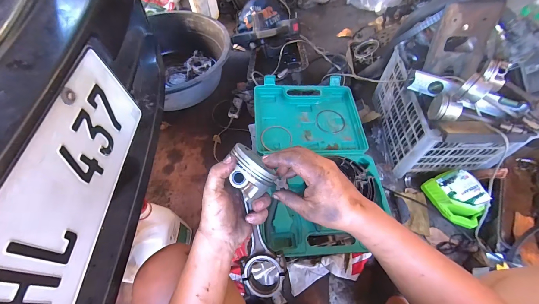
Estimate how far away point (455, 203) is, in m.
0.743
